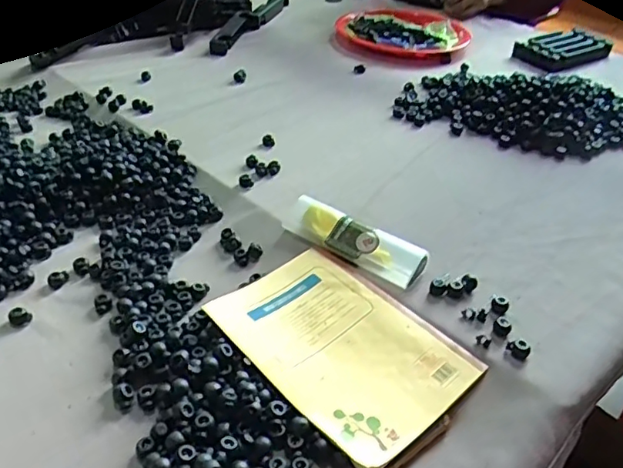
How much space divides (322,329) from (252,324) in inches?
2.41

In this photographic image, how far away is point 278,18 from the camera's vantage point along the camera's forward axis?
48.33 inches

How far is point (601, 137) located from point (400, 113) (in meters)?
0.288

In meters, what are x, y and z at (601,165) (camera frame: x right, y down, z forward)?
(0.389, -0.091, 0.766)

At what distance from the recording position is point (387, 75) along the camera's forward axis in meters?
1.014

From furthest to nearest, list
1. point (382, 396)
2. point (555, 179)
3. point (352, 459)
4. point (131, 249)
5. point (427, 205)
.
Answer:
point (555, 179) → point (427, 205) → point (131, 249) → point (382, 396) → point (352, 459)

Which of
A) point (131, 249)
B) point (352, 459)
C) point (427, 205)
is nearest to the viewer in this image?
point (352, 459)

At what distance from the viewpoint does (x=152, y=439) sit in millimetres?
421

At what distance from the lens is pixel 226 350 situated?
0.481 m

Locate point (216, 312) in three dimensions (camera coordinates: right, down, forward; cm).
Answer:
(-8.5, 7.0, 50.9)

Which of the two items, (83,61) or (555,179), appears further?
(83,61)

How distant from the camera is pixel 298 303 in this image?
1.750 ft

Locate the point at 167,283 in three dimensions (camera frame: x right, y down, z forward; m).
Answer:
(-0.139, 0.048, 0.555)

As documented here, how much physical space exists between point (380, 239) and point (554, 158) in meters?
0.350

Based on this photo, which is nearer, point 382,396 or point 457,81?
point 382,396

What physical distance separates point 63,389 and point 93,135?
0.425 metres

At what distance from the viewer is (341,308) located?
52.7 cm

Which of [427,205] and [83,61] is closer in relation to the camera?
[427,205]

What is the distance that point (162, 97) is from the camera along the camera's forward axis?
88.1 centimetres

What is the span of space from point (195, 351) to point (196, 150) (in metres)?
0.338

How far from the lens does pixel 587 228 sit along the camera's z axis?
0.634 m

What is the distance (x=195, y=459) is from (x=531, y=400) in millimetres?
259

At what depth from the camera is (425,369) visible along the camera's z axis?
47.4cm
